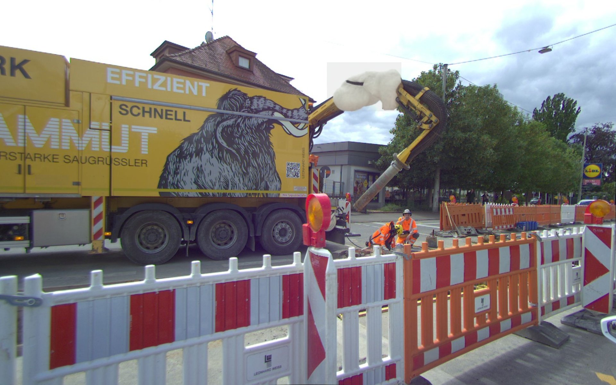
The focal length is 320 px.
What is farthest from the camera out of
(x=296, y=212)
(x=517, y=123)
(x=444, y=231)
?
(x=517, y=123)

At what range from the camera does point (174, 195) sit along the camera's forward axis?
6.78 m

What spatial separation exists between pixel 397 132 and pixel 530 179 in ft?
69.2

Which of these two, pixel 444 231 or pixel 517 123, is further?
pixel 517 123

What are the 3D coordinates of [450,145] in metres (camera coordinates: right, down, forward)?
(9.64, -3.25, 21.66)

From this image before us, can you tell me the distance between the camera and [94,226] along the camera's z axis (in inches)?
226

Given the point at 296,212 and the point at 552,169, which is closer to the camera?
the point at 296,212

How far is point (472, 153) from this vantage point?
21.5m

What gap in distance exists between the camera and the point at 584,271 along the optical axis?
3.99m

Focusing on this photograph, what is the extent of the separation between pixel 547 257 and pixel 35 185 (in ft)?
25.3

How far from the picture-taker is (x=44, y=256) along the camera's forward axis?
6.24 m

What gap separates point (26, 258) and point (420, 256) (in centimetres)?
803

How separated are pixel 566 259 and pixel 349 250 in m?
3.87

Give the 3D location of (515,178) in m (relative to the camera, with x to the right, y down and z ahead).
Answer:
(20.95, -1.62, 32.24)

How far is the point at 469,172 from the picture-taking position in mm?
21905

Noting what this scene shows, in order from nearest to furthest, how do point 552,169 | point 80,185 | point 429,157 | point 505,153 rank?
point 80,185, point 429,157, point 505,153, point 552,169

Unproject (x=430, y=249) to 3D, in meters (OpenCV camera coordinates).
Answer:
(3.06, 1.33, 8.08)

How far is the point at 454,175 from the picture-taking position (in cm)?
2219

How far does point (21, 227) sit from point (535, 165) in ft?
116

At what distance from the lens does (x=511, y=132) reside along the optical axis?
2552 centimetres

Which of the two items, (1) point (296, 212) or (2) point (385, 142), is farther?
(2) point (385, 142)

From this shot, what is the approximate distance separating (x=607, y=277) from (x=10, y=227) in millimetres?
9634

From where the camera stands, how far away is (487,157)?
71.1 feet
